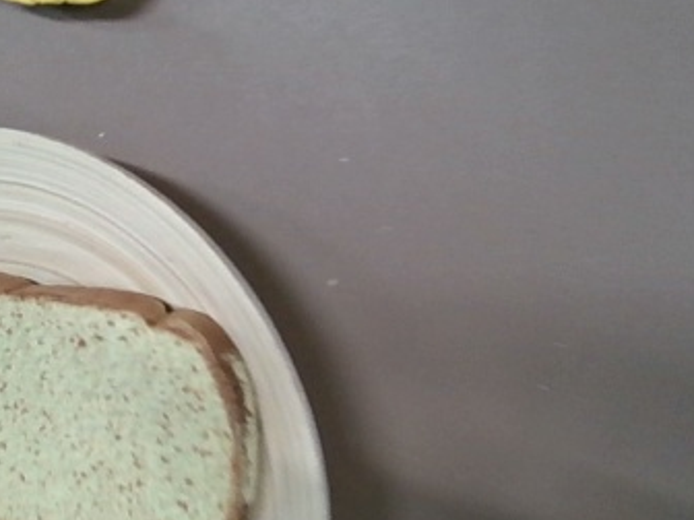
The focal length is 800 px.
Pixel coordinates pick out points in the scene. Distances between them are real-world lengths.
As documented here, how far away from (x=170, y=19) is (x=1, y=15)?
81mm

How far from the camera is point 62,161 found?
0.948 feet

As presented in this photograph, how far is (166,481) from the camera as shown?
296mm

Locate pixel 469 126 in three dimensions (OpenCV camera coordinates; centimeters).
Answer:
(4.3, -4.8, 29.6)

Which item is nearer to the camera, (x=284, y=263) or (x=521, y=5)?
(x=521, y=5)

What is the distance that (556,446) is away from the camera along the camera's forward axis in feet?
0.994

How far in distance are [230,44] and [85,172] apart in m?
0.076

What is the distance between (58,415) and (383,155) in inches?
6.39

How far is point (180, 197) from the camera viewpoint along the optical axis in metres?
0.322

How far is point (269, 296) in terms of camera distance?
0.319m

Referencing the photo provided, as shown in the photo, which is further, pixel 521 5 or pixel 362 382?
pixel 362 382

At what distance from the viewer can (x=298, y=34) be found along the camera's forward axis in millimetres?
304

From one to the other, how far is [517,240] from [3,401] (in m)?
0.212

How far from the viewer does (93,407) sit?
30.0 cm

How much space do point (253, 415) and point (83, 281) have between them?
8.9 cm

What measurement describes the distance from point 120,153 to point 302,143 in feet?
0.257

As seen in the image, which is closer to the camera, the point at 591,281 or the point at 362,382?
the point at 591,281

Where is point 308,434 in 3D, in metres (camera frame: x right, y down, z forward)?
(-0.014, 0.062, 0.283)

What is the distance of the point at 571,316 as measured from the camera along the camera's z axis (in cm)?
29.7

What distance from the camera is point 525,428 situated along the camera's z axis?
11.99 inches

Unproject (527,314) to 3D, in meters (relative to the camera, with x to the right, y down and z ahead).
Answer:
(0.064, 0.020, 0.300)
